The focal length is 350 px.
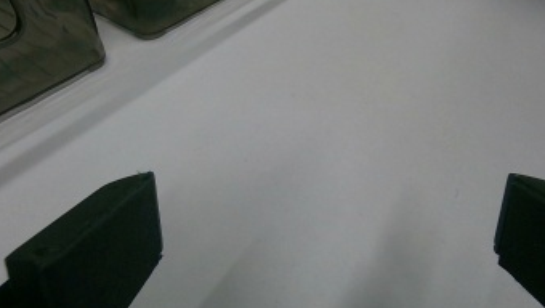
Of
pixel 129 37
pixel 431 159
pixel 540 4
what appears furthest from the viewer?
pixel 540 4

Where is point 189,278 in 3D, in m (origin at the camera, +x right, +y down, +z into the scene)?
(-0.029, 0.044, 0.124)

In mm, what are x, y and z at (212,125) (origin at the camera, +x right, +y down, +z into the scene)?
(-29, -13, 172)

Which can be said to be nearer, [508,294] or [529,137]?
[508,294]

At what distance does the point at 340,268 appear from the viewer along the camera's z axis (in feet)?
0.423

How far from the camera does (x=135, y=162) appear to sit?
0.509ft

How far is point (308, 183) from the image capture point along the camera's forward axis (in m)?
0.153

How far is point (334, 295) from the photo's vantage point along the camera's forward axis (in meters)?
0.122

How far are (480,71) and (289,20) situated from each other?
0.131 m

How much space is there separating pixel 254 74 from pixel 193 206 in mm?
89

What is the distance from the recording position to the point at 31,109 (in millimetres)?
171

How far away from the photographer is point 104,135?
6.44 inches

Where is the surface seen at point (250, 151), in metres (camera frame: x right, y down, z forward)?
(-0.010, -0.001, 0.163)

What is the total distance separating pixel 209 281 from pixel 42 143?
9.9 cm

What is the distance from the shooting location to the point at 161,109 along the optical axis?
0.579 feet

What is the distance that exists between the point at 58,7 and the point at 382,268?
0.578 ft

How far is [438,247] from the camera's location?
5.37 inches

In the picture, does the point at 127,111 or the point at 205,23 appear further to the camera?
the point at 205,23

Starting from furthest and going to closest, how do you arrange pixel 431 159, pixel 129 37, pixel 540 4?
pixel 540 4, pixel 129 37, pixel 431 159

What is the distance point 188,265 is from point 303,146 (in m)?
0.075

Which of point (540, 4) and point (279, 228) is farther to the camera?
point (540, 4)

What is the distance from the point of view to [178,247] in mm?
131

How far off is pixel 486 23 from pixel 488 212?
18.2 centimetres
